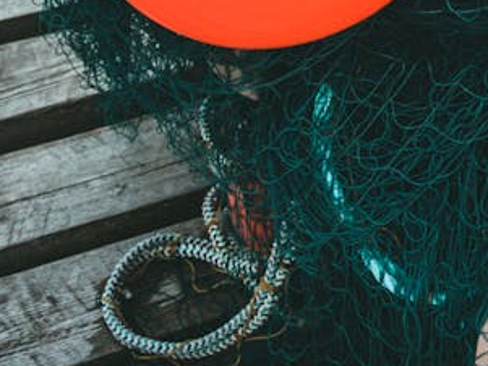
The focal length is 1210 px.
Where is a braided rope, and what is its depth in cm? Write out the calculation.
Position in the image: (209, 255)
Opposite edges: (102, 314), (292, 263)
Size in the image = √((292 - 102)² + (314 - 263)²) = 197 px
True size ≈ 23.2 cm
Depth = focal length × true size / size in the image = 1210 × 23.2 / 197 = 142.5 cm
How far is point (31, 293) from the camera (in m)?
1.491
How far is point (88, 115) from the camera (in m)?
1.668
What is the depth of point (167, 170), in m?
1.605
